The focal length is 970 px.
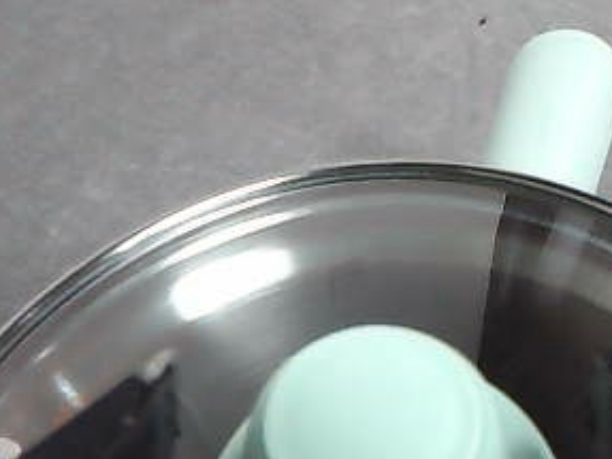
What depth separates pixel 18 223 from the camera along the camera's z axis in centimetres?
39.2

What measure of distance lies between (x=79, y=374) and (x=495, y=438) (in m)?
0.089

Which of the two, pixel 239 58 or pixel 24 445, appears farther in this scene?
pixel 239 58

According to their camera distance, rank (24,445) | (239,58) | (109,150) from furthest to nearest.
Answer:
1. (239,58)
2. (109,150)
3. (24,445)

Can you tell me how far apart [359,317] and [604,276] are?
4.8 centimetres

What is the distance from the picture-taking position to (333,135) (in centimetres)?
40.4

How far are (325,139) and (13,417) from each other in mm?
247

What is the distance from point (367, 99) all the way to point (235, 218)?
23.4 centimetres

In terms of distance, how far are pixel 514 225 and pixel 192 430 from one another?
7.1cm

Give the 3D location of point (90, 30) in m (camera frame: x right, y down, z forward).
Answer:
(-0.102, -0.095, 0.467)

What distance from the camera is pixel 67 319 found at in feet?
0.593

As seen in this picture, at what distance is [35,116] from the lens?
432 mm

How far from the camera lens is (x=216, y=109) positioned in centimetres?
42.3

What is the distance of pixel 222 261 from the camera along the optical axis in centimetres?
19.2

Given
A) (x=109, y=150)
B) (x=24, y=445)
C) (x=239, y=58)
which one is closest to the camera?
(x=24, y=445)

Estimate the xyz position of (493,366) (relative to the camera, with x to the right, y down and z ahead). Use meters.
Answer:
(0.036, 0.026, 0.185)

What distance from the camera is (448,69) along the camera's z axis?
423mm

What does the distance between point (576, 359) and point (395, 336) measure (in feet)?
0.223

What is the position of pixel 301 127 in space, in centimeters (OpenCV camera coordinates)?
(-0.2, -4.4, 41.0)

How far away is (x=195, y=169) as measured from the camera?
400 millimetres

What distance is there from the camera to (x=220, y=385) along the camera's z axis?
186mm
